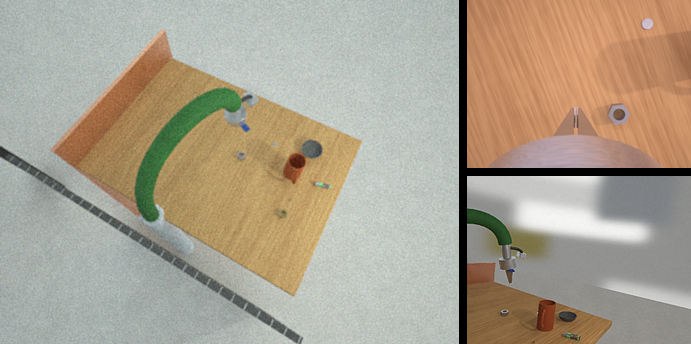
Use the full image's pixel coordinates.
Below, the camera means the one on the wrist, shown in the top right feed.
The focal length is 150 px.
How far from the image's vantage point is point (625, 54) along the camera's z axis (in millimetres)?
265

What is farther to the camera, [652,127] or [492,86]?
[492,86]

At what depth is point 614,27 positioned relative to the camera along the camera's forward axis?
26.4cm

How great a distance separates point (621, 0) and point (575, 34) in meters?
0.097

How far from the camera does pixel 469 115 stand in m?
0.300

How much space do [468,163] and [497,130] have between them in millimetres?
97

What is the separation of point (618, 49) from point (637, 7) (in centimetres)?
7.7

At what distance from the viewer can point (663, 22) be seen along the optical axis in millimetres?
256

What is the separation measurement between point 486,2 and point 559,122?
263mm

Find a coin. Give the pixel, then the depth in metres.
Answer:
(647, 23), 0.257 metres

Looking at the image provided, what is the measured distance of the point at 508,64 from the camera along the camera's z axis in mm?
286

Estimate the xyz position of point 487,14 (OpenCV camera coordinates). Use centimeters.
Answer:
(-17.1, -13.0, 28.3)

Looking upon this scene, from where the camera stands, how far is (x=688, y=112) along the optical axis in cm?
26.3

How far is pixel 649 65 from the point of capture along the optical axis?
263 mm

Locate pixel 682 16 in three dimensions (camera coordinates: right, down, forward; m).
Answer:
(0.174, -0.113, 0.253)

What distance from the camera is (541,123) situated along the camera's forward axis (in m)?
0.288

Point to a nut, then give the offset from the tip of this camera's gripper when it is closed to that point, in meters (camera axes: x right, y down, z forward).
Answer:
[620, 119], offset (0.074, 0.035, 0.126)

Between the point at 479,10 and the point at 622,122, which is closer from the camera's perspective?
the point at 622,122
